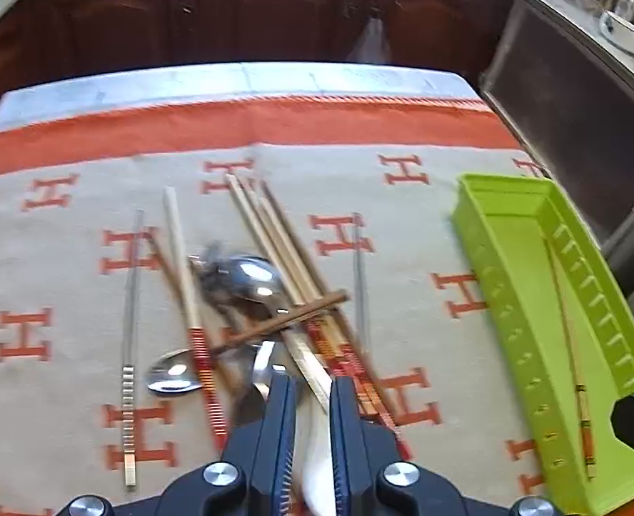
Q: Next: the spot at (116, 123) or the spot at (298, 237), which is closer to the camera?
A: I'd say the spot at (298, 237).
Q: From the camera, how far is the spot at (630, 475)? Roughly is fine.
A: Roughly 25 centimeters.
Q: what's the real distance the spot at (162, 432) to the spot at (630, 475)
Roughly is fine.
A: It's about 34 centimeters.
Q: Please report the distance between the lens and the spot at (545, 457). Roughly is fine.
A: About 24 centimeters.
Q: Is the spot at (162, 432) or the spot at (370, 344) the nearer one?
A: It looks like the spot at (162, 432) is nearer.
